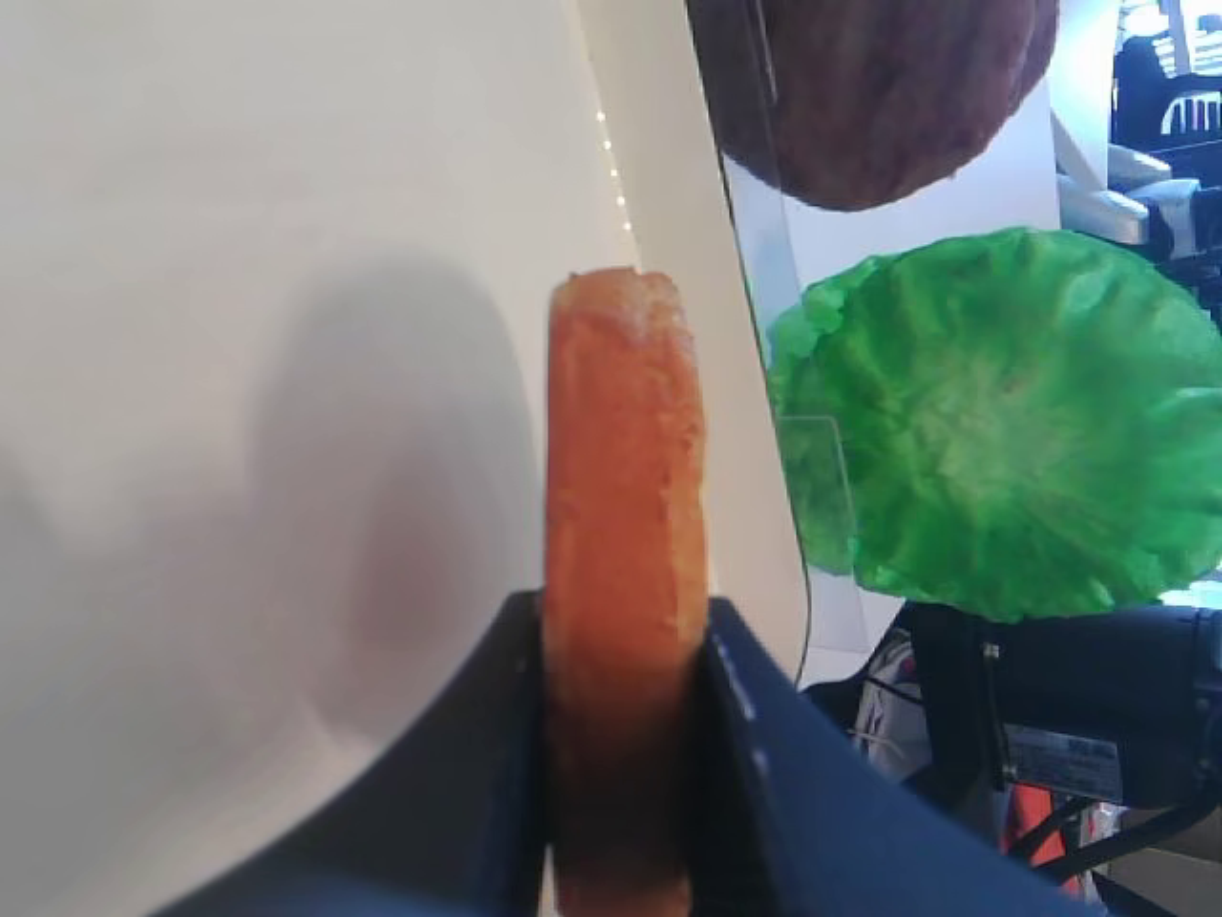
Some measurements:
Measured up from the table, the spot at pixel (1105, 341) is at 9.3 cm.
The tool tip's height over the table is 6.8 cm.
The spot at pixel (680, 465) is 8.8 cm above the table.
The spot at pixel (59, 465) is 0.0 cm above the table.
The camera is 14.1 cm above the table.
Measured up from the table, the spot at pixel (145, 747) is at 0.0 cm.
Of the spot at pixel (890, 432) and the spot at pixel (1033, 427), the spot at pixel (890, 432) is lower.
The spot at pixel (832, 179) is 4.1 cm above the table.
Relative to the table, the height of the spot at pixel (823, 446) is 2.5 cm.
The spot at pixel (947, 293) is 5.7 cm above the table.
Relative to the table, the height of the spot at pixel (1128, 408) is 9.8 cm.
